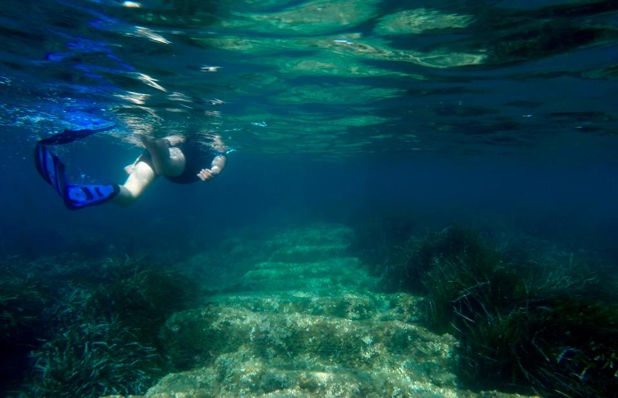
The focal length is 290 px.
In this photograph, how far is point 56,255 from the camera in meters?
18.9

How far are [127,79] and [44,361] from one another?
391 inches

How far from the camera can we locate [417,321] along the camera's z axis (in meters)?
7.79

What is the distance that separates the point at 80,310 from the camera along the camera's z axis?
7875 millimetres

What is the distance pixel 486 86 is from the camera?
12102 millimetres

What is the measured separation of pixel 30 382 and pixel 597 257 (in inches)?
918

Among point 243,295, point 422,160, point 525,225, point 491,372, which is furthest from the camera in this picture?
point 422,160

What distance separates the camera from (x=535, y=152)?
28641mm

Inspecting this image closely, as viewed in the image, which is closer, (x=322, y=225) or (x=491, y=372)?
(x=491, y=372)

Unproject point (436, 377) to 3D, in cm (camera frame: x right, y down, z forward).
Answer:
(237, 331, 545)

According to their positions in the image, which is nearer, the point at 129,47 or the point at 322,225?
the point at 129,47

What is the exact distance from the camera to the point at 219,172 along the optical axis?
841cm

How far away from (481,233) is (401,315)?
1119 cm

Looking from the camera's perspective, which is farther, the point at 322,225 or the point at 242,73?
the point at 322,225

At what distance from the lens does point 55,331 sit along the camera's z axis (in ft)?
24.0

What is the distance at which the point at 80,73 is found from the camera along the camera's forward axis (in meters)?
11.1

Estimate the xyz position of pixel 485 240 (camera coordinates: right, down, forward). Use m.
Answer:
(8.28, 1.95, 13.74)

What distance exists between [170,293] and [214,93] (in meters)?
8.93

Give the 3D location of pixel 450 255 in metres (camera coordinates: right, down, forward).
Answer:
(4.76, 1.89, 9.84)

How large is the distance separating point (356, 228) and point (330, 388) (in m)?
18.0

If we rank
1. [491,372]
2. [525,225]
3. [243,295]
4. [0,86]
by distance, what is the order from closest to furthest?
[491,372] → [243,295] → [0,86] → [525,225]

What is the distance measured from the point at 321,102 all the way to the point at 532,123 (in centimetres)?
1302

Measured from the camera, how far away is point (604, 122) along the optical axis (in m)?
16.5
